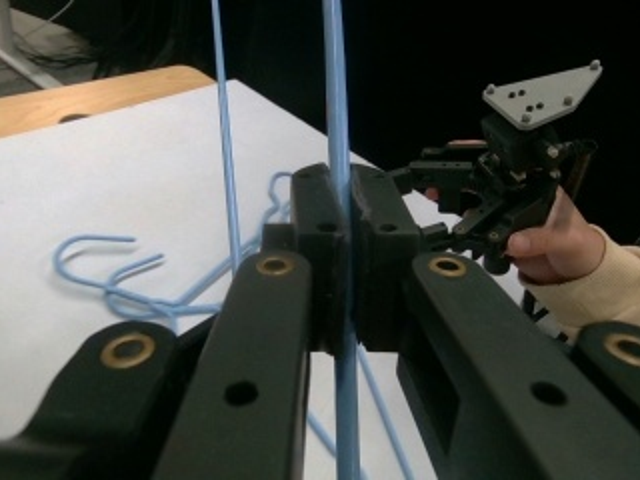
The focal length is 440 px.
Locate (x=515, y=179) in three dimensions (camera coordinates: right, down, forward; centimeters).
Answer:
(14.0, -4.4, 31.6)

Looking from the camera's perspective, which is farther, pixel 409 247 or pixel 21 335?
pixel 21 335

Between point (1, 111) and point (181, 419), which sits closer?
point (181, 419)

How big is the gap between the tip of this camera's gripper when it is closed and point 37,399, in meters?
0.248

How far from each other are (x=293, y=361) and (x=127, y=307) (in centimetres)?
30.1

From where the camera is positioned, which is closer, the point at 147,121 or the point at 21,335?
the point at 21,335

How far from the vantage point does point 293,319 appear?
6.6cm

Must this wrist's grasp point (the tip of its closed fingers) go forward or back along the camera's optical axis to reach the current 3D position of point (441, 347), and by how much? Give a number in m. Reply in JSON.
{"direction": "back", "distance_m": 0.040}

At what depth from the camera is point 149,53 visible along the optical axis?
1623 millimetres

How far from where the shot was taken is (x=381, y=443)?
312mm

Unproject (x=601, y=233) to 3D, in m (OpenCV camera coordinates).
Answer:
(0.216, -0.005, 0.338)

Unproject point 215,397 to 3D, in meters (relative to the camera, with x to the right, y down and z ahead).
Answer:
(-0.013, 0.019, 0.052)

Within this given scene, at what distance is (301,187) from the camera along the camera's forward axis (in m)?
0.109

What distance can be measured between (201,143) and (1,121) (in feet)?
0.694

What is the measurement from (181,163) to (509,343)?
0.458 metres

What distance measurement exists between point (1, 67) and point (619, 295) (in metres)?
2.107

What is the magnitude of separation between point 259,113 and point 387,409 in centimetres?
44.3

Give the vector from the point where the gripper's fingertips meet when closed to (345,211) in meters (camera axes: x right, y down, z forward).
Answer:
(0.004, -0.003, 0.000)

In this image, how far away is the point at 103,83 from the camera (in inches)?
22.95

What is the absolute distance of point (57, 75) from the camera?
1.728m

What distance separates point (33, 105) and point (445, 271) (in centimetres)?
57.1

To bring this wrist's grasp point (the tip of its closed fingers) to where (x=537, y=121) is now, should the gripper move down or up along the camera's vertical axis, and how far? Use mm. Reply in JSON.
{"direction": "up", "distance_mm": 74}

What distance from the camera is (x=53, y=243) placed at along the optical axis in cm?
34.0

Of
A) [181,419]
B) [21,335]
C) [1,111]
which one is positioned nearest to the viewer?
[181,419]

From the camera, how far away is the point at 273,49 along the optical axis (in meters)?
1.420

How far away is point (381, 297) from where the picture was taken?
0.295 ft

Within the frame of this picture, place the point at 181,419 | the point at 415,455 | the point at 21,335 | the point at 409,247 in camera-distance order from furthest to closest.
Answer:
the point at 415,455 → the point at 21,335 → the point at 409,247 → the point at 181,419
